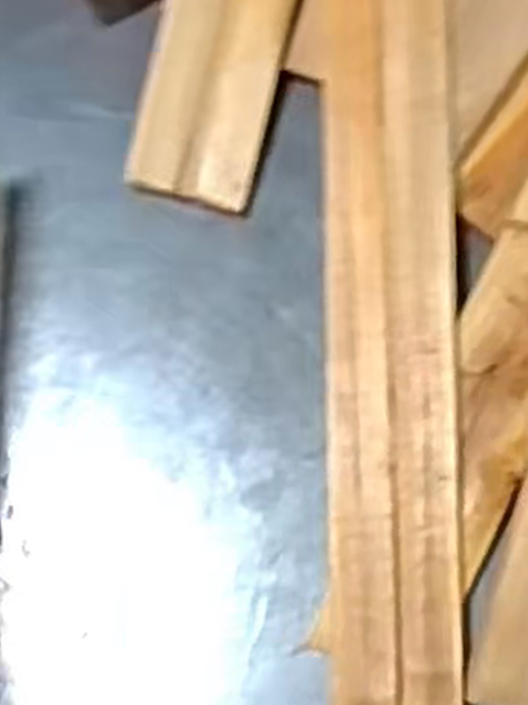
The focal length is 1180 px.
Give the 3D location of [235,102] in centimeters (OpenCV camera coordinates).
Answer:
(-1.3, -12.1, 59.3)

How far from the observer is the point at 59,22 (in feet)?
2.078

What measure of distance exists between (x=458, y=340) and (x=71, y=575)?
21.6cm

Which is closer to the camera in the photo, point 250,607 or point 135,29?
point 250,607

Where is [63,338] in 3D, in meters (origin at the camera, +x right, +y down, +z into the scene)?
(-0.096, -0.006, 0.590)

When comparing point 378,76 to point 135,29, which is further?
point 135,29

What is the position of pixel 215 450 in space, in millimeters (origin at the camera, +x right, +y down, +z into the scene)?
(-23, 48, 582)

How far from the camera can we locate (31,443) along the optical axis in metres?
0.582

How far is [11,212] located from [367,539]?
0.771 ft

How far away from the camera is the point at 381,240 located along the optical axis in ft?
1.809

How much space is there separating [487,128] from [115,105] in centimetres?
18.7

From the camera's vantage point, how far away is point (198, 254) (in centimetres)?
59.6

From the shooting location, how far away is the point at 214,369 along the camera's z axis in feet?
1.932

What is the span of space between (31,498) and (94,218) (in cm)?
14.0

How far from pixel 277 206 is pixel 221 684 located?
23.4 cm

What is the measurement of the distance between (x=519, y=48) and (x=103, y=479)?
29.1cm

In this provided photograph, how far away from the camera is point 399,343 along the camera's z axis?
545 millimetres

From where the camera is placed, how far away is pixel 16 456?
0.581 metres

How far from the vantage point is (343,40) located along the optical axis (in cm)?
56.9

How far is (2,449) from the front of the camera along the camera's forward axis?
580mm
